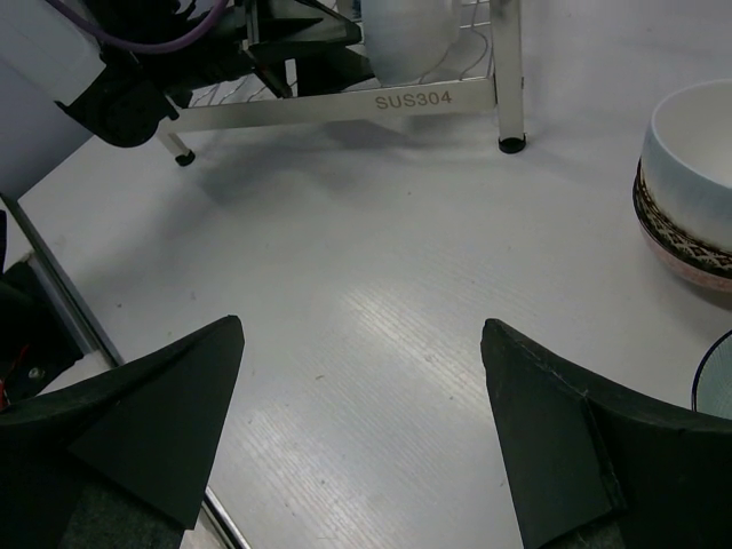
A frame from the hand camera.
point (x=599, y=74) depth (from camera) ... 0.411 m
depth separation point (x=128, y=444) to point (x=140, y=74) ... 0.281 m
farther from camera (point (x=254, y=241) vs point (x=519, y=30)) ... point (x=254, y=241)
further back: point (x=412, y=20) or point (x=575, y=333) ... point (x=412, y=20)
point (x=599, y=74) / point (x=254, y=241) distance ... 0.360 m
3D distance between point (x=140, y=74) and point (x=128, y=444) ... 0.372 m
